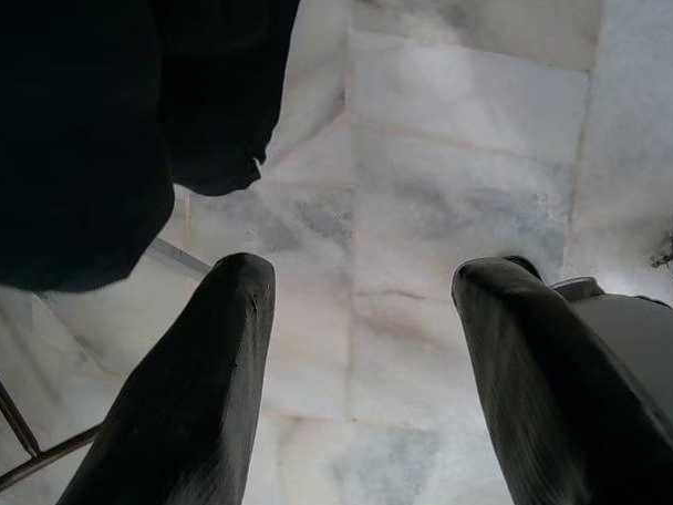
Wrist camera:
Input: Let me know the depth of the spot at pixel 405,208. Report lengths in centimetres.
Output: About 64.7 centimetres from the camera.
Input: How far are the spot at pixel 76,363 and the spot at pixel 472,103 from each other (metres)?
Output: I get 0.844 metres.
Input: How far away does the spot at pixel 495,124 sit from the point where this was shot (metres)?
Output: Somewhere near 0.606 metres.
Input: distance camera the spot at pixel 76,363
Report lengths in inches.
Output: Approximately 34.4 inches.
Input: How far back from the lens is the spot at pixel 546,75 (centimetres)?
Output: Depth: 58.6 centimetres.
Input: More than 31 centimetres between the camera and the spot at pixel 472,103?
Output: Yes.
